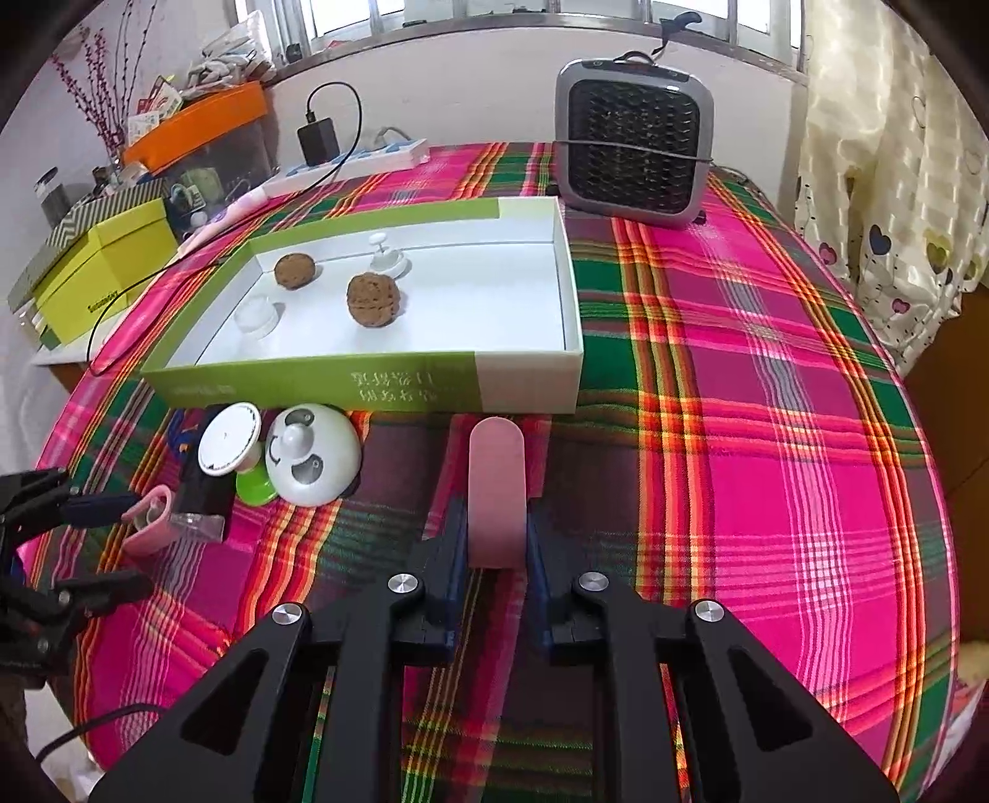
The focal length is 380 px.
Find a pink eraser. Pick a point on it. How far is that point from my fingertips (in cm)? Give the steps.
Where the fingertips would meet: at (495, 518), depth ≈ 12.9 cm
Pink eraser: at (496, 469), depth ≈ 11.5 cm
Ahead = object depth − fingertip depth = 11.5 − 12.9 = -1.4 cm
Right of the fingertips ≈ 0.0 cm
Down from the fingertips ≈ -2.0 cm
Straight-line distance = √(ahead² + right² + down²) = √((-1.4)² + 0.0² + (-2.0)²) = 2.4 cm
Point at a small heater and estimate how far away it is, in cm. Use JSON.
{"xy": [633, 121], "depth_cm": 19.0}
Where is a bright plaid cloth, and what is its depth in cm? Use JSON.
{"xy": [743, 456], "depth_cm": 13.4}
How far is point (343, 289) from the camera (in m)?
0.225
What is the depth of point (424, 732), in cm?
8.6
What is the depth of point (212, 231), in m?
0.358
